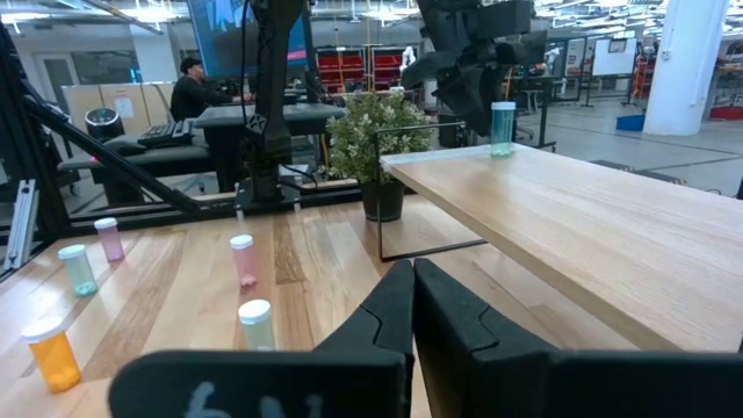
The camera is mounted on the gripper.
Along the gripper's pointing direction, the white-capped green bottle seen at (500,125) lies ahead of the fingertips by 0.35 m.
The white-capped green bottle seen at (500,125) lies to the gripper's right.
